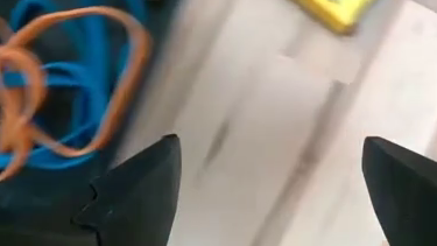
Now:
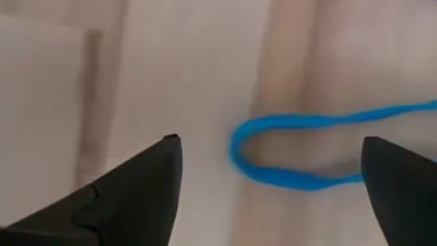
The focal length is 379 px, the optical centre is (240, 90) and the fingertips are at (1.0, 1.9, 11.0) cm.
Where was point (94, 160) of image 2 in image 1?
[309, 167]
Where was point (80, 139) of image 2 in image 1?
[305, 149]
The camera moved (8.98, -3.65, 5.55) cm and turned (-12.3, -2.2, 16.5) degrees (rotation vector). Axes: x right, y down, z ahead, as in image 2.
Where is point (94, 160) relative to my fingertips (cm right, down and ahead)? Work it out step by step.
In image 1: (309, 167)
Lens distortion: small
With the camera's turn undone = (309, 167) rotated by (12.3, 2.2, -16.5) degrees = (330, 61)
Shift in x = 330 − 94 = 236 px
Pixels from centre = 330 − 240 = 90 px
Depth = (focal length × move right − pixels from centre × move ahead) / shift = (379 × 8.98 − 90 × 5.55) / 236 = (3403.42 − 499.5) / 236 = 2903.92 / 236 = 12.3 cm
Right of the camera = (x − centre x) × depth / focal length = (94 − 240) × 12.3 / 379 = -4.7 cm
Down from the camera = (y − centre y) × depth / focal length = (160 − 90) × 12.3 / 379 = 2.3 cm
Offset = (right, down, depth) − fingertips = (-4.7, 2.3, 12.3) − (1.0, 1.9, 11.0) = (-5.7, 0.4, 1.3) cm
Is that point where the fingertips would close? no
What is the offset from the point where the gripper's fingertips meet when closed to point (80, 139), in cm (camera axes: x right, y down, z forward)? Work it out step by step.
In image 1: (305, 149)
Lens distortion: small
With the camera's turn undone = (305, 149) rotated by (12.3, 2.2, -16.5) degrees = (322, 45)
Shift in x = 322 − 80 = 242 px
Pixels from centre = 322 − 240 = 82 px
Depth = (focal length × move right − pixels from centre × move ahead) / shift = (379 × 8.98 − 82 × 5.55) / 242 = (3403.42 − 455.1) / 242 = 2948.32 / 242 = 12.2 cm
Right of the camera = (x − centre x) × depth / focal length = (80 − 240) × 12.2 / 379 = -5.2 cm
Down from the camera = (y − centre y) × depth / focal length = (139 − 90) × 12.2 / 379 = 1.6 cm
Offset = (right, down, depth) − fingertips = (-5.2, 1.6, 12.2) − (1.0, 1.9, 11.0) = (-6.2, -0.3, 1.2) cm
Is that point where the fingertips would close? no
